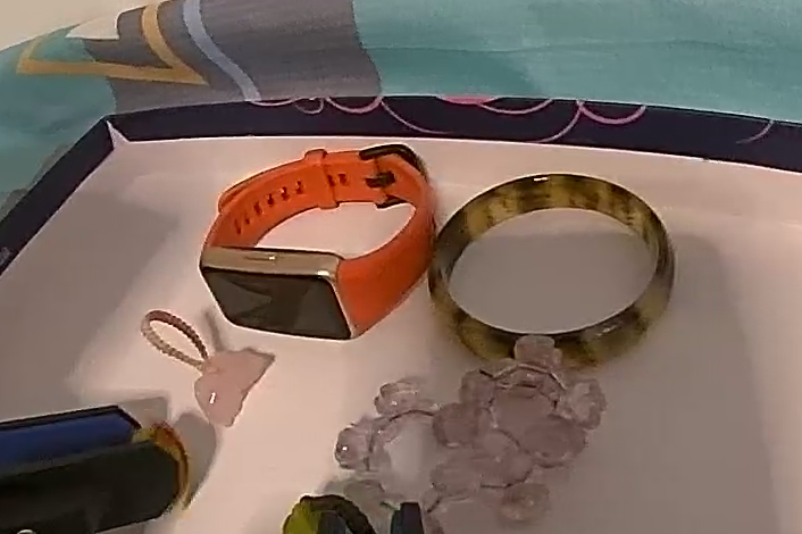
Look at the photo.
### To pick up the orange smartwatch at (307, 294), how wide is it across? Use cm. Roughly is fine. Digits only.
6

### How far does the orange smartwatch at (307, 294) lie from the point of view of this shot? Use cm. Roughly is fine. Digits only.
17

